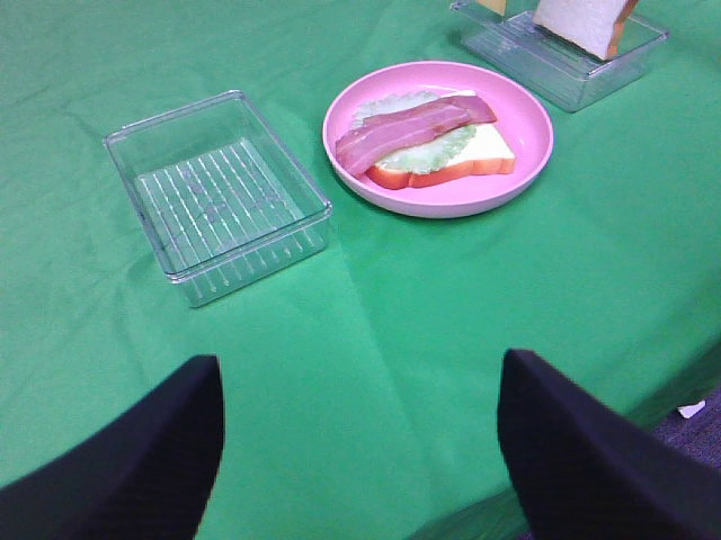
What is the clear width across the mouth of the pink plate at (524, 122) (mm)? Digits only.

191

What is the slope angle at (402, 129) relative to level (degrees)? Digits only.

4

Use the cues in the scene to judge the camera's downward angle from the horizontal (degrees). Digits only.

52

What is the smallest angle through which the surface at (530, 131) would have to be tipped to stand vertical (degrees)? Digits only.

50

